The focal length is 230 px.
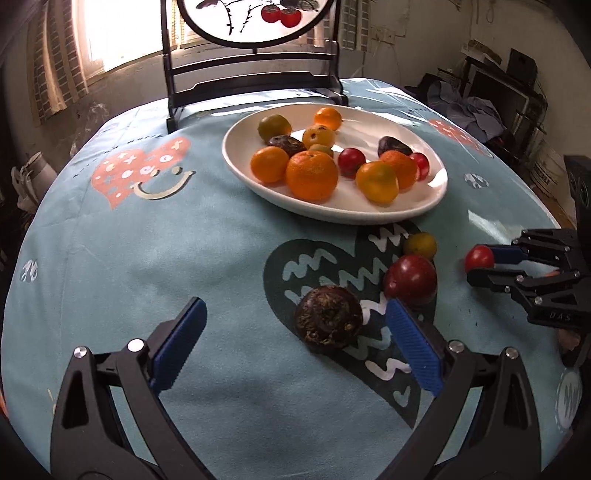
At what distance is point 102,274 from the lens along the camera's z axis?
141 millimetres

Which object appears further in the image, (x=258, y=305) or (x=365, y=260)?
(x=365, y=260)

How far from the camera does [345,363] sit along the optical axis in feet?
0.40

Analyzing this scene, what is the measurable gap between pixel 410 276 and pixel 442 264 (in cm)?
7.3

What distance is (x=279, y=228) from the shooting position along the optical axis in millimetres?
184

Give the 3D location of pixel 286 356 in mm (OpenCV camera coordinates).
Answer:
(-6, 74, 124)

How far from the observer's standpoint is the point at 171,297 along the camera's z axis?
0.468 feet

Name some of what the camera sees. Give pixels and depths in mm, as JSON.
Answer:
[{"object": "white plate", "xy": [440, 185], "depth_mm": 198}, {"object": "dark fruit", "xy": [329, 322], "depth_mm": 122}, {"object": "tablecloth", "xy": [155, 259], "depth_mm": 159}]

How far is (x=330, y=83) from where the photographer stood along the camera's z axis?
421 millimetres

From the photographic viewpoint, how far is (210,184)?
224 mm

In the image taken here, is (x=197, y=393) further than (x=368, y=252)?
No

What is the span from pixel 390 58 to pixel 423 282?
4.472 ft

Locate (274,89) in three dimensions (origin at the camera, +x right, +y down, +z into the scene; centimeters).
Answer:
(-4.5, -30.1, 40.3)

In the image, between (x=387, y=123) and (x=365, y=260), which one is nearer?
(x=365, y=260)

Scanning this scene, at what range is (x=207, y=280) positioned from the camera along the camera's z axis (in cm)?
15.3

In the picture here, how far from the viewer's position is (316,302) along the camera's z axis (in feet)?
0.42

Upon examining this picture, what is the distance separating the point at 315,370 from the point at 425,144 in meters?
0.29

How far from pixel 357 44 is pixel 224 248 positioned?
1.06 m
